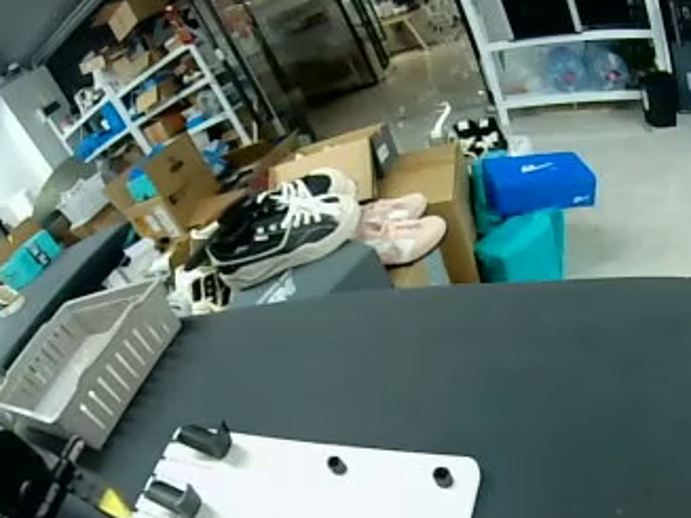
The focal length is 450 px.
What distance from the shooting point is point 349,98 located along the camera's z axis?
4921 millimetres

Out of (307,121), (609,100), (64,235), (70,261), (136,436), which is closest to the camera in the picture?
(136,436)

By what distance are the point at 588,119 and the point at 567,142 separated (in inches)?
16.65

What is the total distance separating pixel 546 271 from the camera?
50.38 inches

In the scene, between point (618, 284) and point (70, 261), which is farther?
point (70, 261)

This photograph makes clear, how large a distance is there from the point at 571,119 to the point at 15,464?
123.02 inches

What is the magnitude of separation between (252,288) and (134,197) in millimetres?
2268

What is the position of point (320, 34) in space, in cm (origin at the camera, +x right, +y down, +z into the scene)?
(-29.2, -272.5, 487.1)

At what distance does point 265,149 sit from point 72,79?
9.961 ft

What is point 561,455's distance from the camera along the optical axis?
9.46 inches

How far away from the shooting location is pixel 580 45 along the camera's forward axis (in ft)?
7.92

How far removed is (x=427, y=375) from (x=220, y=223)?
2.249 feet

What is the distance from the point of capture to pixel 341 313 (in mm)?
463

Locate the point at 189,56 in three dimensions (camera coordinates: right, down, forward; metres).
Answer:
(-1.251, -1.761, 3.299)

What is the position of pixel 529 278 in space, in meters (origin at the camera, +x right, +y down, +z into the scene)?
(0.539, 0.036, 1.242)

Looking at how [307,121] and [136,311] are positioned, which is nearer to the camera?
[136,311]

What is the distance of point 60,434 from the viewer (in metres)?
0.47

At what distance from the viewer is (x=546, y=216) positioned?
1.24 metres

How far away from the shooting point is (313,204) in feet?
2.77

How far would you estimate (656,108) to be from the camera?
212.9cm

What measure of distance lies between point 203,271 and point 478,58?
2923 millimetres

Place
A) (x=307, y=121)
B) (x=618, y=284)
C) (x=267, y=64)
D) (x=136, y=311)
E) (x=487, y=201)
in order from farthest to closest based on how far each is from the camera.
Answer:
(x=307, y=121) → (x=267, y=64) → (x=487, y=201) → (x=136, y=311) → (x=618, y=284)

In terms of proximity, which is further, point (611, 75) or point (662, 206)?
point (611, 75)
